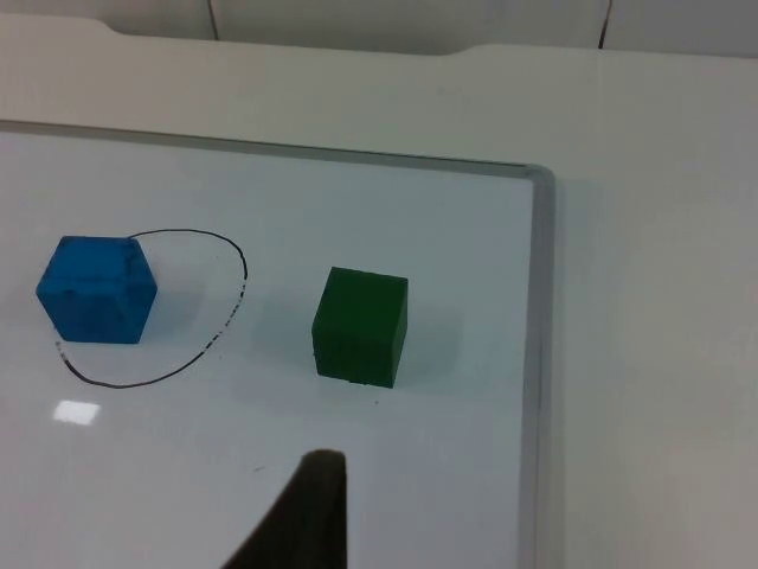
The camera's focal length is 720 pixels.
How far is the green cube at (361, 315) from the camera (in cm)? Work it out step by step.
Physical span ≈ 6.9 cm
Edges: (350, 382), (369, 271)
Apparent span = √((369 - 350)² + (382 - 271)²) = 113 px
Depth = focal length × physical span / apparent span = 720 × 6.9 / 113 = 44.0 cm
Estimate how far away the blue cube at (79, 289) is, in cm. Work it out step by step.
Physical span ≈ 7.6 cm
Edges: (37, 288), (156, 291)
Apparent span = √((156 - 37)² + (291 - 288)²) = 119 px
Depth = focal length × physical span / apparent span = 720 × 7.6 / 119 = 46.0 cm
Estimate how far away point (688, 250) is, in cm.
51.0
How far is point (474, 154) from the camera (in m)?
0.590
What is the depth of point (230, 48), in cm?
71.2
